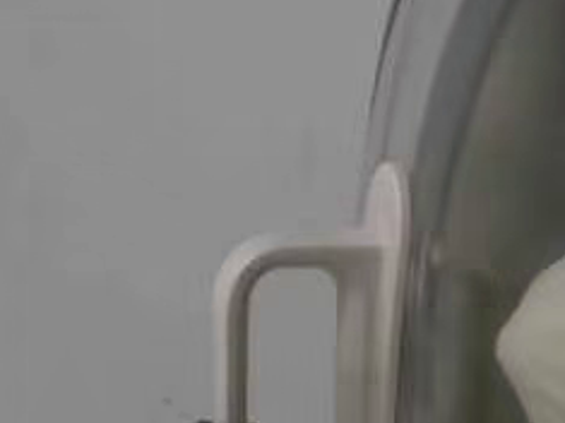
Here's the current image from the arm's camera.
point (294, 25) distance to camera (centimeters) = 50.2
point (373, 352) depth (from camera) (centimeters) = 24.5
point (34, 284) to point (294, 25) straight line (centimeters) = 23.2
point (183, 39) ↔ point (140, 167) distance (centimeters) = 8.3
